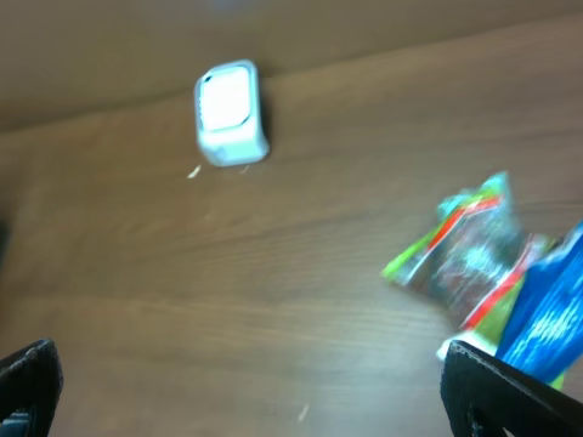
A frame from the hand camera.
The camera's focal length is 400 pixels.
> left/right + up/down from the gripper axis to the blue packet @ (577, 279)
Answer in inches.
Move 10.7 inches right and 4.4 inches down.
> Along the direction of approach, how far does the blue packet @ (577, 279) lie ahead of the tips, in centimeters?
About 20.5 centimeters, forward only.
